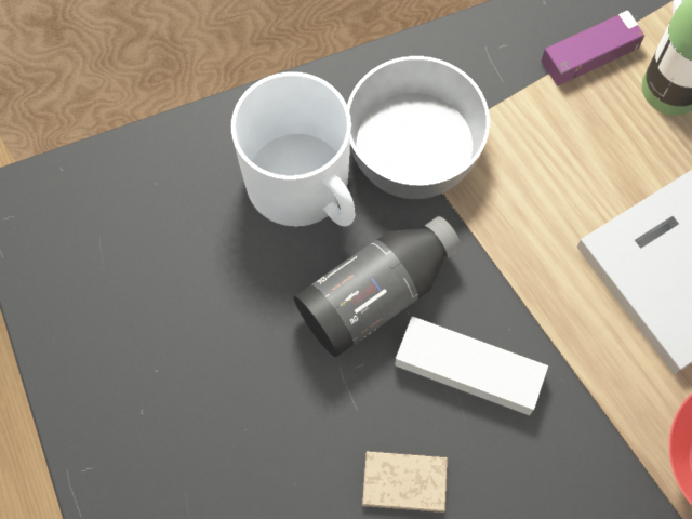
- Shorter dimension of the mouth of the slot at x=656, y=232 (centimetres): 0.8 cm
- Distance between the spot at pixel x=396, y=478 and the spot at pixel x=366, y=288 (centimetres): 13.7 cm
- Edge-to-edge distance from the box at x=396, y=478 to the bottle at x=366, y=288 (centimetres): 7.1 cm
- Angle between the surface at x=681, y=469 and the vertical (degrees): 36 deg
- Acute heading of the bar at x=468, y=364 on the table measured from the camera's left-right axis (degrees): 21 deg
